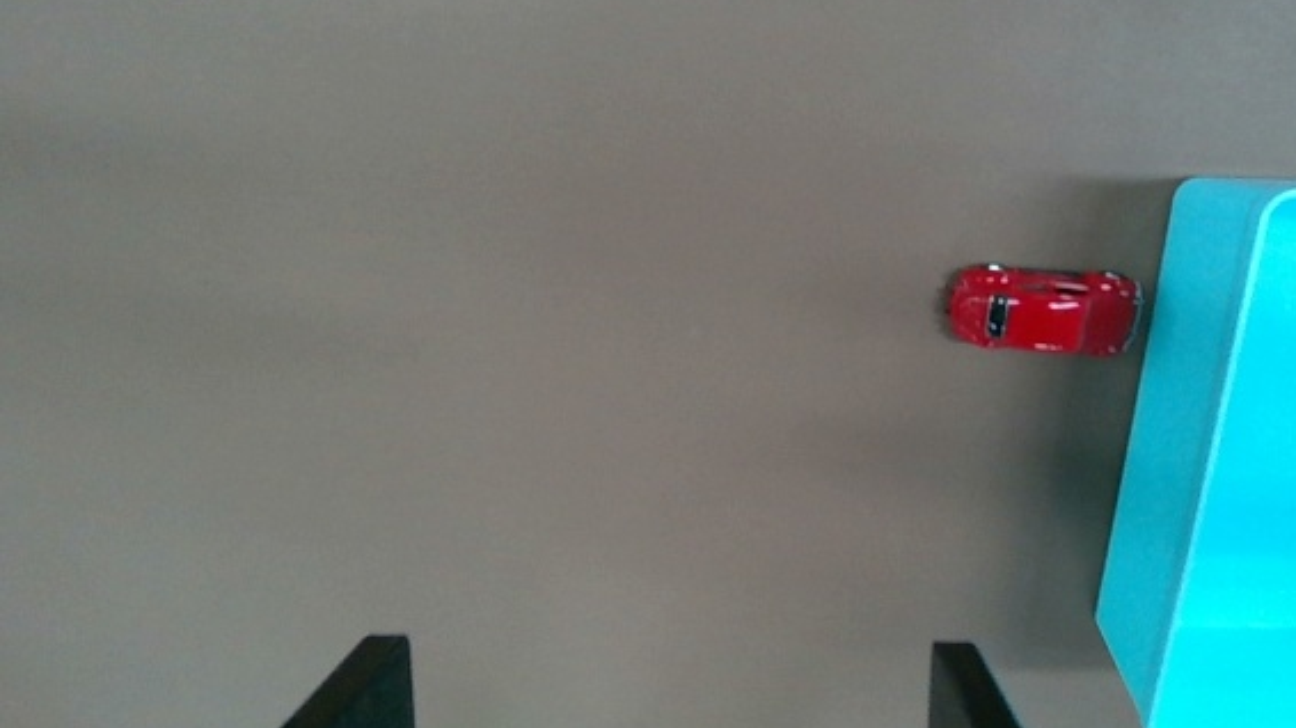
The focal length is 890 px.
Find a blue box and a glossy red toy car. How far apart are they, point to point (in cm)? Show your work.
Blue box: at (1285, 591), depth ≈ 58.5 cm
Glossy red toy car: at (999, 310), depth ≈ 48.9 cm
Difference in the image plane ≈ 28.8 cm
Depth difference = 58.5 - 48.9 = 9.6 cm
Distance = √(difference in the image plane² + depth difference²) = √(28.8² + 9.6²) = 30.4 cm
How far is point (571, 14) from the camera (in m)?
0.46
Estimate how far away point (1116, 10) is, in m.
0.47
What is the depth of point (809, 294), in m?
0.52
